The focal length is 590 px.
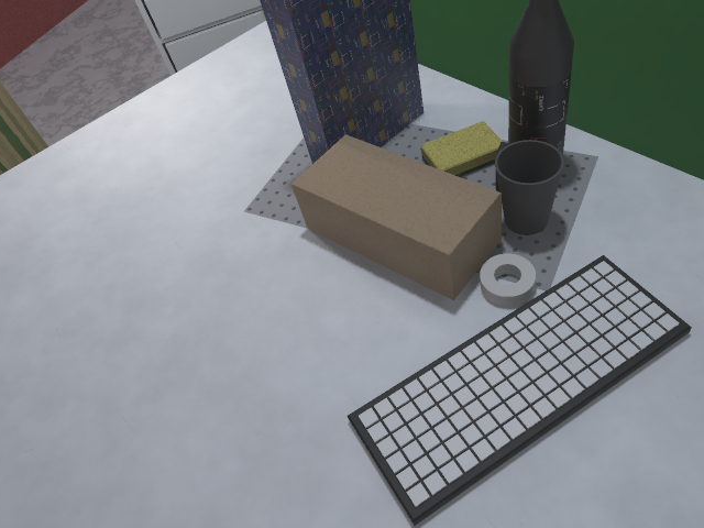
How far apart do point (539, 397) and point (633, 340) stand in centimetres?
12.2

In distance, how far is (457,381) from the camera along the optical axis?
0.62 metres

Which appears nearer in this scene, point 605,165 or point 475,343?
point 475,343

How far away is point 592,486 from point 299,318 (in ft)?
1.24

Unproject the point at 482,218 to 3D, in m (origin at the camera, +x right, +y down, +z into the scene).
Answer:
(0.151, -0.053, 0.675)

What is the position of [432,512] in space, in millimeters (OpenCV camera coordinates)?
(77, 234, 553)

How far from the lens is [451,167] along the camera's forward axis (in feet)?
2.70

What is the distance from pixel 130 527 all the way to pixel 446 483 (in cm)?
32.0

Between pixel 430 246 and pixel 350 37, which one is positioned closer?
pixel 430 246

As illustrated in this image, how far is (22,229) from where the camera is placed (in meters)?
0.95

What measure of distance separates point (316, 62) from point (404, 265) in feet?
0.91

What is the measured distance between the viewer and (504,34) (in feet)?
4.26

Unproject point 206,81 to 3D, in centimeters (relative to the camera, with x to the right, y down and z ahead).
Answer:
(-27.2, -34.3, 113.9)

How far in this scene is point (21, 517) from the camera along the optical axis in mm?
643

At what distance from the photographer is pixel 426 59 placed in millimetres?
1557

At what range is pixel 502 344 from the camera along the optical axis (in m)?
0.64

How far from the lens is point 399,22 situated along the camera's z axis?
32.26 inches

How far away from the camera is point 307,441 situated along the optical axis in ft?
2.07

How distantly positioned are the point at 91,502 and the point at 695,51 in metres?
1.12

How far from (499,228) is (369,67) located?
0.29 m
